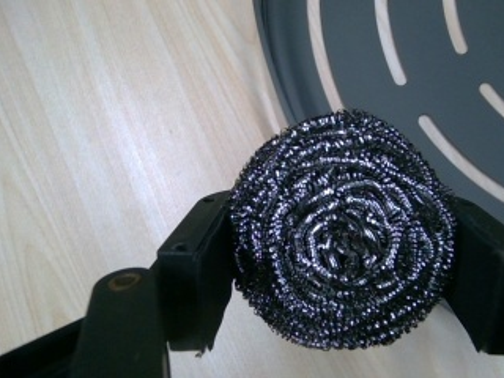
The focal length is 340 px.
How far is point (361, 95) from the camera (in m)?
0.199
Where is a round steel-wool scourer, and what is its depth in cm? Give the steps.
Pixel: (344, 218)
Endpoints: (334, 114), (353, 347)
Apparent size = sqrt((353 - 334)^2 + (347 - 114)^2) = 234 px
True size: about 5.0 cm
Depth = focal length * true size / apparent size = 340 * 5.0 / 234 = 7.3 cm
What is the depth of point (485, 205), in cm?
19.3
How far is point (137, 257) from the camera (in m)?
0.196
